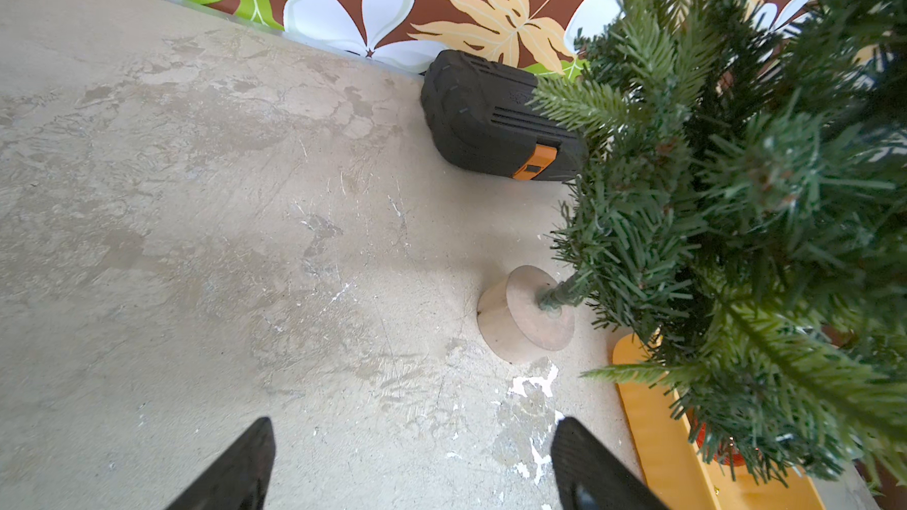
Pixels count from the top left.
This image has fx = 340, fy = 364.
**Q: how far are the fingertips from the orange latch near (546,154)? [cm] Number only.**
40.1

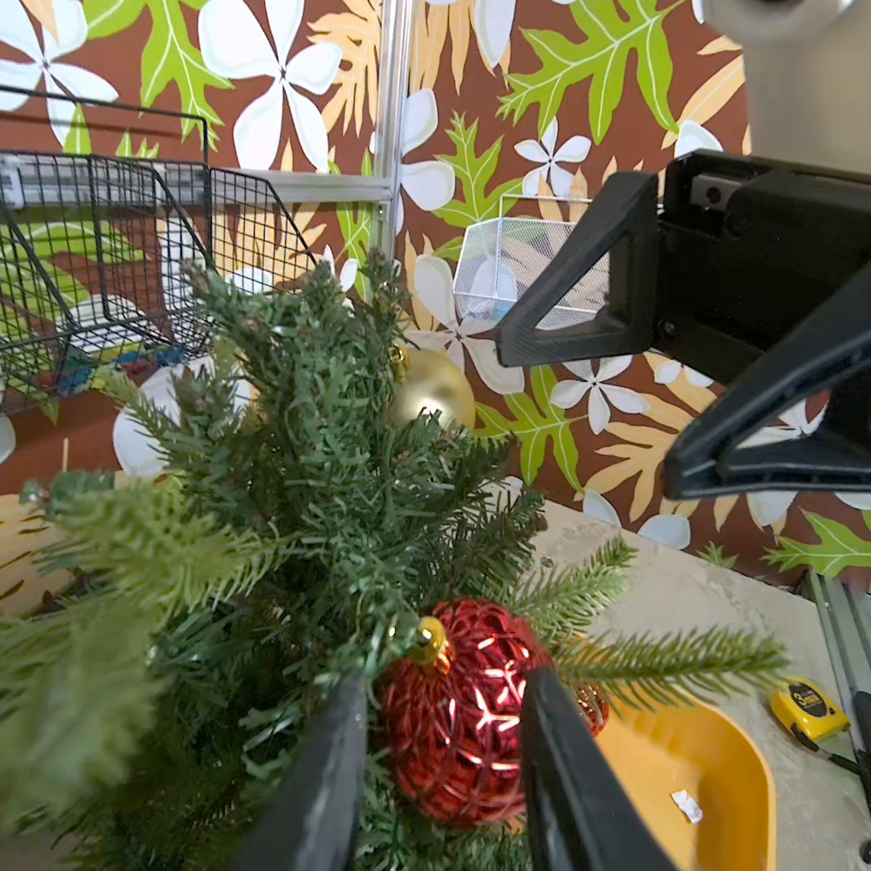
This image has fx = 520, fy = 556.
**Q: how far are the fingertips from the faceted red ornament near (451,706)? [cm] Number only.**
4.3

